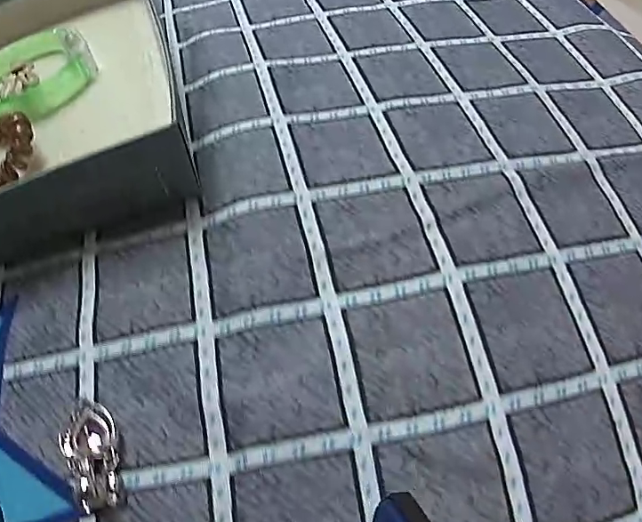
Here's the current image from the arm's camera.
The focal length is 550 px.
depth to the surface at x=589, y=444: 0.14 metres
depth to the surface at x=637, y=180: 0.19 metres
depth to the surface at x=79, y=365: 0.16 metres
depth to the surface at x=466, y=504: 0.13 metres
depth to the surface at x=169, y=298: 0.17 metres
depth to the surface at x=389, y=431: 0.14 metres
